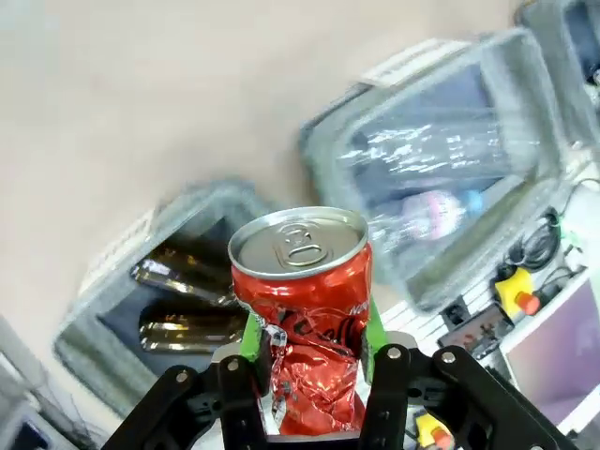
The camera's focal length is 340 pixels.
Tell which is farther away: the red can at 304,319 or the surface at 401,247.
surface at 401,247
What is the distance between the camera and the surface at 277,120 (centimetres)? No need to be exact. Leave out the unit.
34
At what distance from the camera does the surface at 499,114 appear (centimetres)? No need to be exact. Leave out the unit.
37
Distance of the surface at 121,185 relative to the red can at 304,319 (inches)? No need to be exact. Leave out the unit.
12
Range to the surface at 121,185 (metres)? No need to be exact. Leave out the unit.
0.33
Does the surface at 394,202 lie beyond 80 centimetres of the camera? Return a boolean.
false
